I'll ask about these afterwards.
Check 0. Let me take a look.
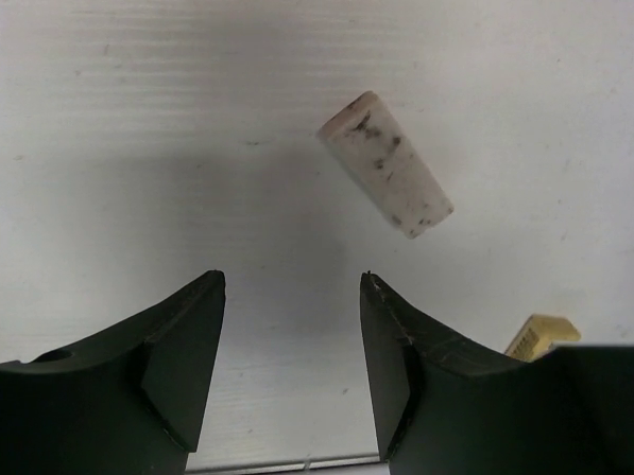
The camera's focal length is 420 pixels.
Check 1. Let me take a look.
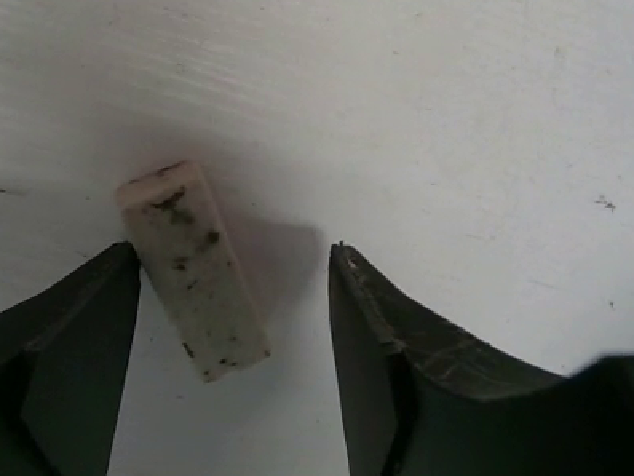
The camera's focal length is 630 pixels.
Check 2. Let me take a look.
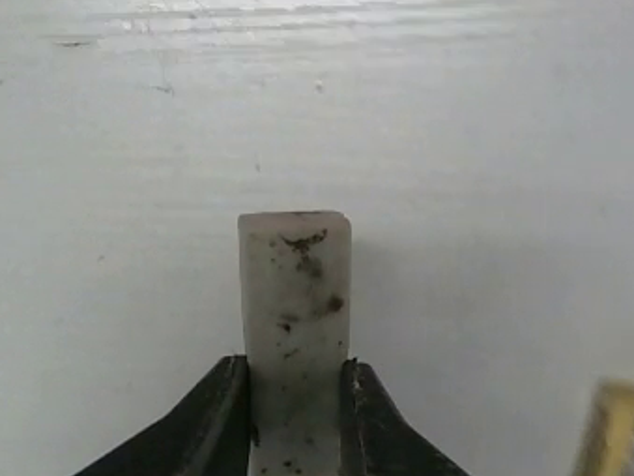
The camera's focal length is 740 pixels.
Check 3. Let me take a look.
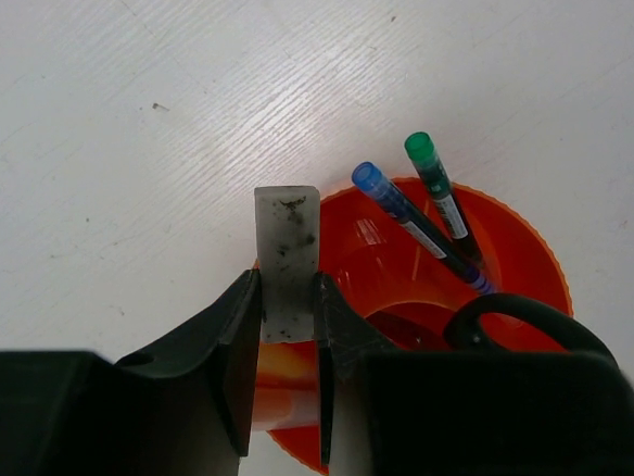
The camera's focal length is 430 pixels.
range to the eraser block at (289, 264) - 137 mm
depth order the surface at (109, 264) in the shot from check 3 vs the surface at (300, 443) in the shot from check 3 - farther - the surface at (109, 264) in the shot from check 3
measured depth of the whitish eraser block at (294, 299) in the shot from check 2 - 131 mm
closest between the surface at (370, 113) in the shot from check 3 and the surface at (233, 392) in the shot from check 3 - the surface at (233, 392) in the shot from check 3
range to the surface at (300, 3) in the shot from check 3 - 247 mm
